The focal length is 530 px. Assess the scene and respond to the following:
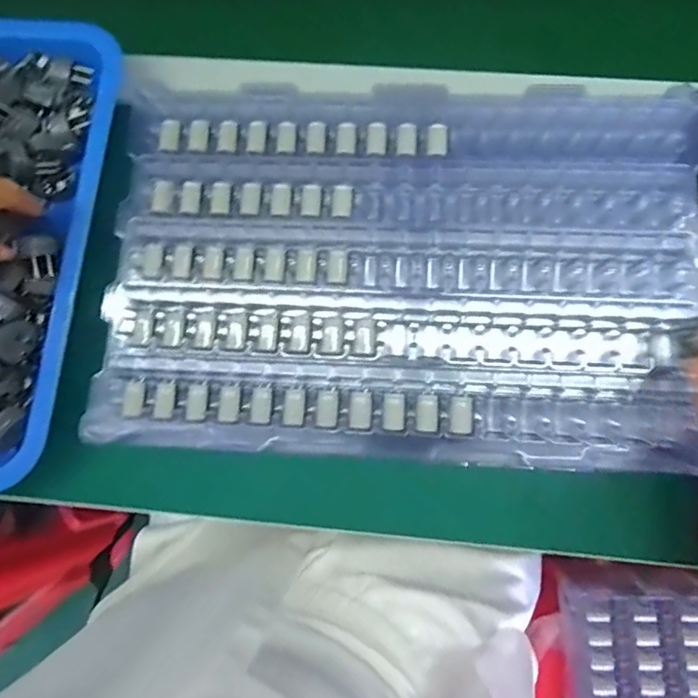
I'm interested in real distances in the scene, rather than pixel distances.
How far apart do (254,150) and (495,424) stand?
231mm

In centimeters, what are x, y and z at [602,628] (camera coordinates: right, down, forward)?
(24.0, 25.8, 50.8)

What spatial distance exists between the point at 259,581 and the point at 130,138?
0.303m

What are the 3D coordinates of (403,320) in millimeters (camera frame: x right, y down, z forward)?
(35, -20, 325)

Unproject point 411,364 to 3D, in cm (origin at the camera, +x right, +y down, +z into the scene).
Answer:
(3.9, 0.7, 32.2)

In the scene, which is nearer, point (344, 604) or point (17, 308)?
point (17, 308)

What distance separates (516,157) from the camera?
0.318 meters

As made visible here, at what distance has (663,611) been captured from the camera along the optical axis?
1.635 feet

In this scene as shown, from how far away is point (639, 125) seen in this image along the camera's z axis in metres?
0.302

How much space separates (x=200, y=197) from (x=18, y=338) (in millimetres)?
152

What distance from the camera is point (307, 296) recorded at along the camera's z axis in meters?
0.332

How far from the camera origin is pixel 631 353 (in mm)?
298

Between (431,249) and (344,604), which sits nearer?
(431,249)

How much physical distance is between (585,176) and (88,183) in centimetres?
33.5

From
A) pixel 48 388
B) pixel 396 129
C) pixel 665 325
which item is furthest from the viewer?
pixel 48 388

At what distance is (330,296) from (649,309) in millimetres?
193

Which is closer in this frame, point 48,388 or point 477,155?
point 477,155

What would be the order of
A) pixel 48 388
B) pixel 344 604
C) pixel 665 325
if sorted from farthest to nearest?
pixel 344 604 > pixel 48 388 > pixel 665 325

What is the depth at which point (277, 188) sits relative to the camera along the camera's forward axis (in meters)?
0.338

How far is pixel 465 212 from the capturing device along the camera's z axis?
32.2 cm

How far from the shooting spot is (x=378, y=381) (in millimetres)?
323

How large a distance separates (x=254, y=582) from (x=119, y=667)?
0.321ft

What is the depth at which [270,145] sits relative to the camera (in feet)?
1.115
